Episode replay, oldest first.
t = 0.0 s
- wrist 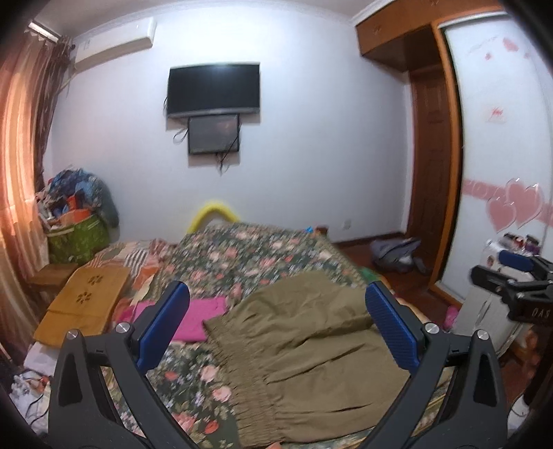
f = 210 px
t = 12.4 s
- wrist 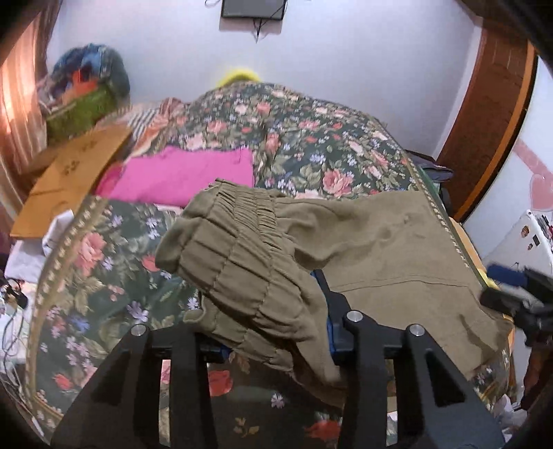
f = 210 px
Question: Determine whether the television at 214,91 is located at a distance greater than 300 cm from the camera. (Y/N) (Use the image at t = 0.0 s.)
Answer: N

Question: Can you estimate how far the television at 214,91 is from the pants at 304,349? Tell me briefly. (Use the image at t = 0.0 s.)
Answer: I'd say 166 cm.

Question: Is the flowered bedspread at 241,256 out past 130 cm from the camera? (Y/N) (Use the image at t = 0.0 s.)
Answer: N

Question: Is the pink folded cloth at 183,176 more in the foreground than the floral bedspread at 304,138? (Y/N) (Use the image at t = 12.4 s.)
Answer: Y

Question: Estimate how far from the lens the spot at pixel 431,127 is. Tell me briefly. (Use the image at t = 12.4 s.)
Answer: Its depth is about 162 cm.

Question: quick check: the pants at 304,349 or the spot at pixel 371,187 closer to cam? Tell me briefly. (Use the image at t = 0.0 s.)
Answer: The pants at 304,349 are closest.

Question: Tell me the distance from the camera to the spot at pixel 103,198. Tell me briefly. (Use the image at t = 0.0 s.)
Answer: 124 cm from the camera.

